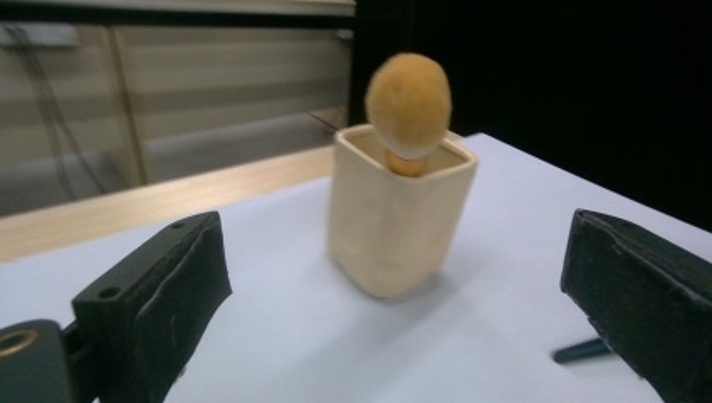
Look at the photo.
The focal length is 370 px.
Input: The spot at pixel [125, 269] from the cream square cup at [397, 219], distance (meters)?
Output: 0.179 m
Input: Nearer to camera: the cream square cup at [397, 219], or the spot at pixel [232, 121]?
Output: the cream square cup at [397, 219]
Input: If I drew a straight line from the spot at pixel [246, 376] to the spot at pixel [232, 121], how long would it be (meters)?
Output: 1.439 m
Input: Estimate how far from the lens the spot at pixel [125, 269] is. [meters]
Output: 0.065 m
Input: What's the camera's distance to the spot at pixel [246, 376] (meters)?
Output: 0.215 m
Input: which one is more distant the spot at pixel [314, 106] or the spot at pixel [209, 98]
Output: the spot at pixel [314, 106]
Input: In this picture, how far from the camera is the spot at pixel [561, 148] (meters)?
Output: 0.843 m
Input: How far is the spot at pixel [146, 98] from me, looking through this camera (meters)?
Output: 1.244 m
